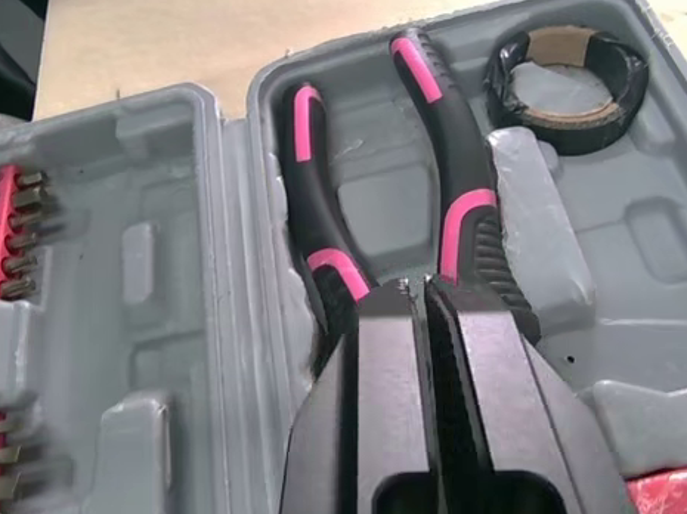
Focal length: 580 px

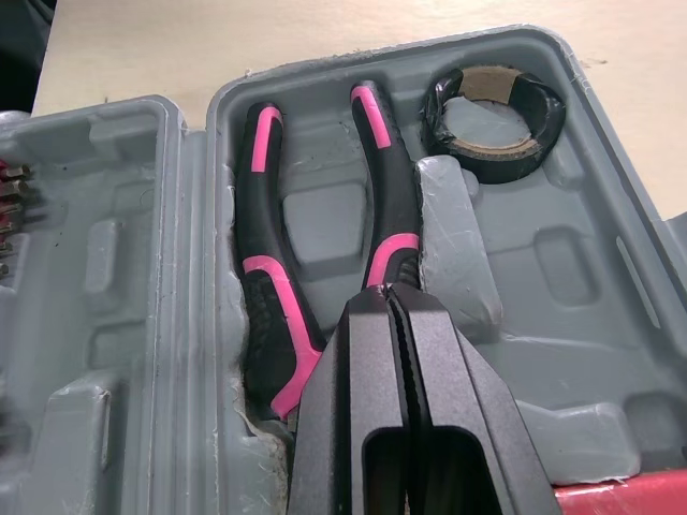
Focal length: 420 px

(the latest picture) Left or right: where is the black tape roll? right
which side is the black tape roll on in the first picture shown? right
